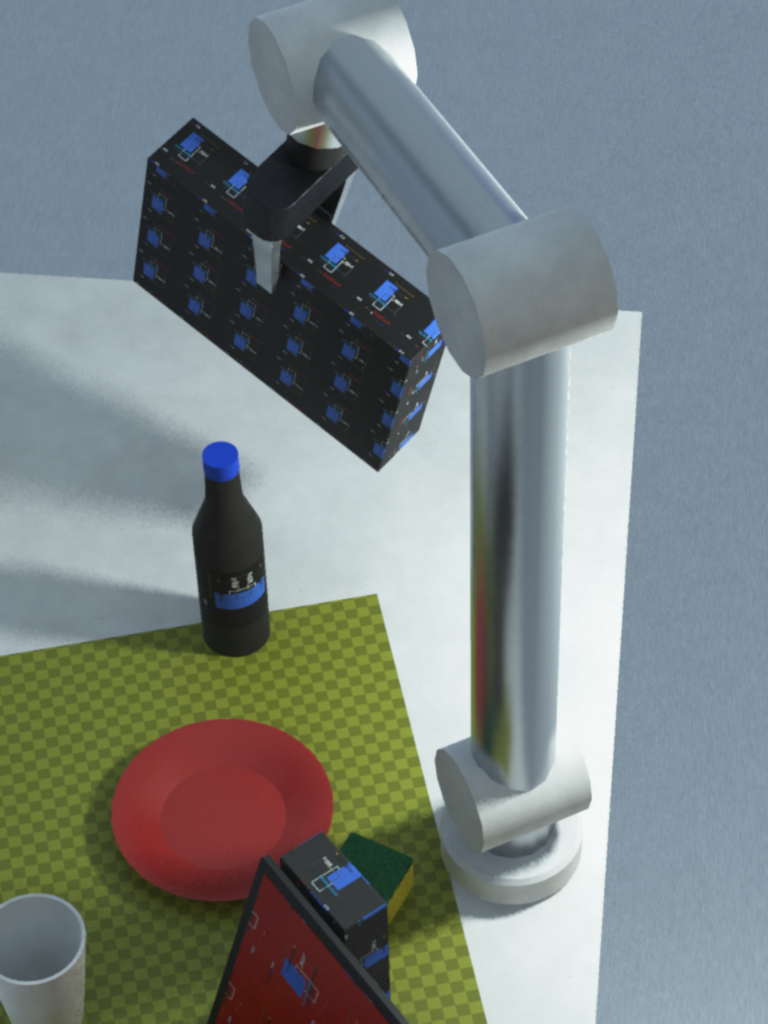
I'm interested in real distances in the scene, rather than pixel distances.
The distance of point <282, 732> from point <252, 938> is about 0.29 metres.
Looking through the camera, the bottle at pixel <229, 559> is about 2.36 metres away.
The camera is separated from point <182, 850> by 2.32 metres.
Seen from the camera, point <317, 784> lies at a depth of 2.34 metres.
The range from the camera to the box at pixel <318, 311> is 2.29 metres.
